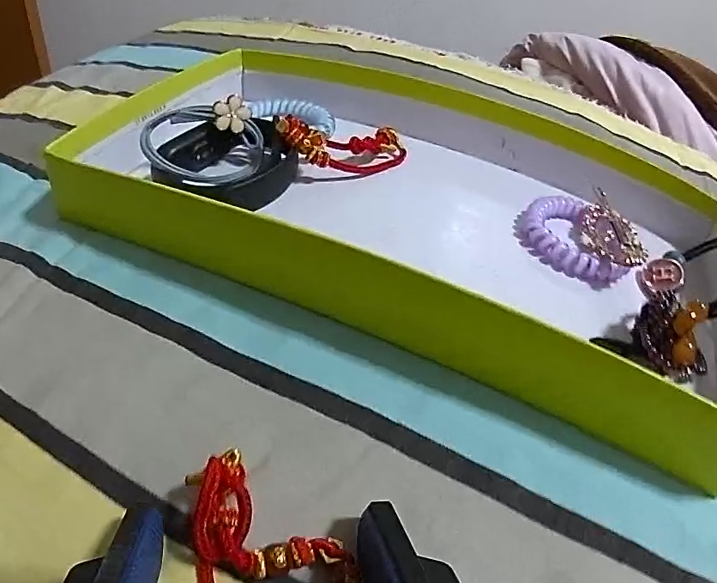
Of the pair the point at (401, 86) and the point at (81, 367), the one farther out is the point at (401, 86).
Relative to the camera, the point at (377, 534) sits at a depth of 0.10 m.
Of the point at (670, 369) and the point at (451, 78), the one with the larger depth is the point at (451, 78).
